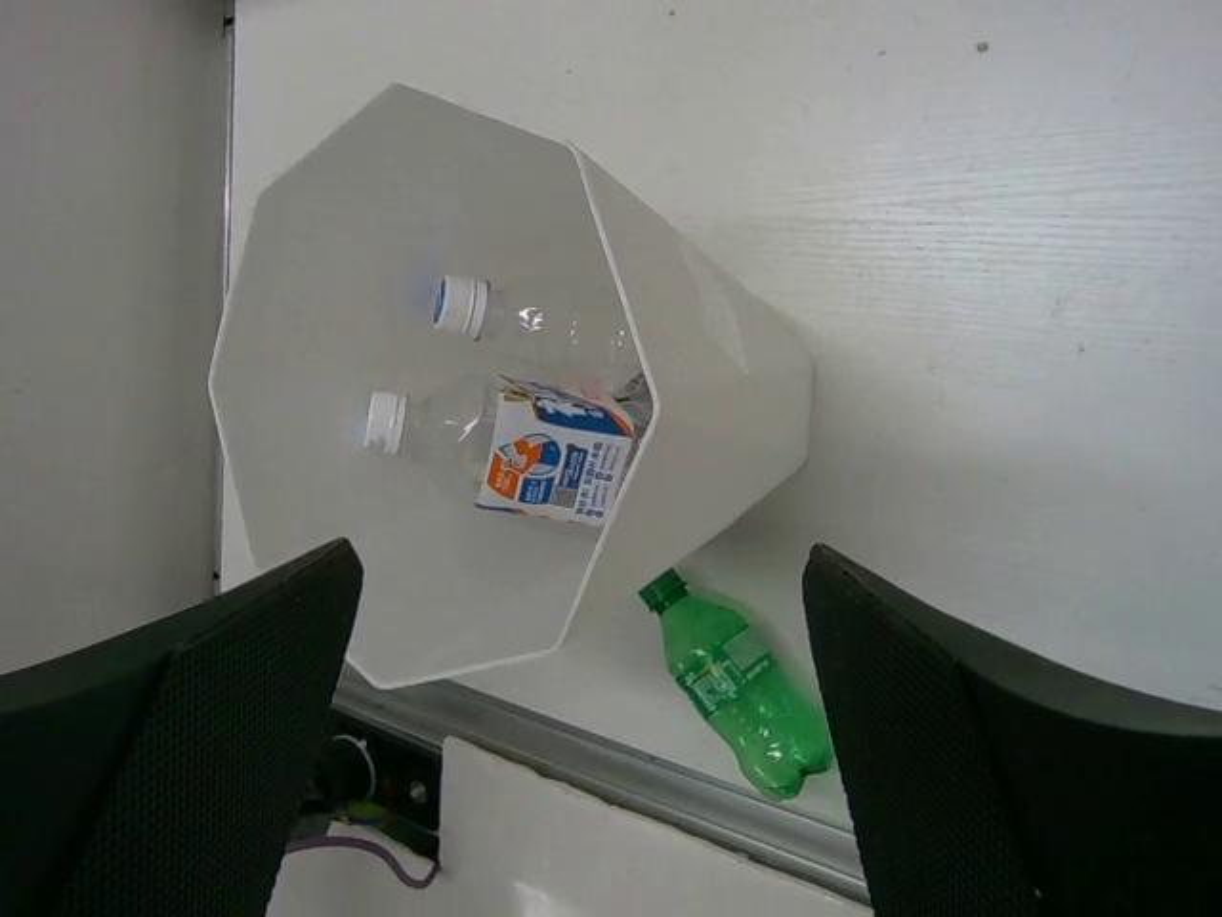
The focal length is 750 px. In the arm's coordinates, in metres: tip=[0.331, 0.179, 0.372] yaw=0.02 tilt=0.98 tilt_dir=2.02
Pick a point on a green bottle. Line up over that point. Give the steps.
Green bottle: at (718, 660)
Where the gripper would land: (908, 483)
Gap right in the picture: about -0.102 m
Gap up in the picture: about -0.112 m
Picture right, in the arm's axes = (cos(yaw), sin(yaw)) = (cos(0.02), sin(0.02)) = (1.000, 0.020)
Picture up, in the arm's axes = (-sin(yaw), cos(yaw)) = (-0.020, 1.000)
Move = gap right * picture right + gap up * picture up = -0.102 * (1.000, 0.020) + (-0.112) * (-0.020, 1.000) = (-0.100, -0.114) m
Goal = tip + move = (0.331, 0.179) + (-0.100, -0.114) = (0.231, 0.065) m
Distance to move = sqrt((-0.100)^2 + (-0.114)^2) = 0.152 m
Lined up already (within 0.02 m)? 0.152 >= 0.02, so no
